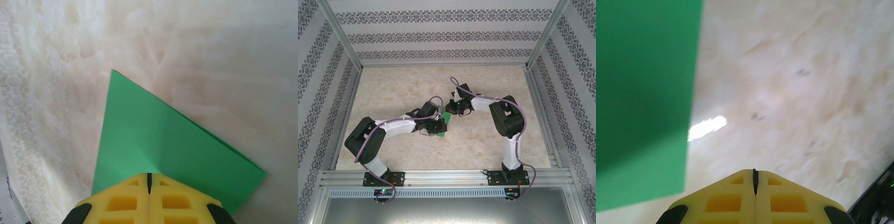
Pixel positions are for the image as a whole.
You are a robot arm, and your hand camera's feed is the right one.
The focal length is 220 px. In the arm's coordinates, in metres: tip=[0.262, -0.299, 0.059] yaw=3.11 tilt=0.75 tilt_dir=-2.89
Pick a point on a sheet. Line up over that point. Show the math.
Sheet: pixel (634, 77)
Spot straight below the gripper: (702, 145)
Gap right in the picture ≈ -0.030 m
Gap up in the picture ≈ 0.042 m
Picture right, in the arm's axes = (cos(yaw), sin(yaw)) = (cos(3.11), sin(3.11)) = (-1.000, 0.032)
Picture up, in the arm's axes = (-sin(yaw), cos(yaw)) = (-0.032, -1.000)
Move = gap right · picture right + gap up · picture up = -0.030 · (-1.000, 0.032) + 0.042 · (-0.032, -1.000) = (0.029, -0.043) m
Goal = tip + move = (0.262, -0.299) + (0.029, -0.043) = (0.291, -0.342) m
Length of the move = √(0.029² + (-0.043)²) = 0.052 m
Lined up to begin with (within 0.02 m)? 0.052 ≥ 0.02, so no
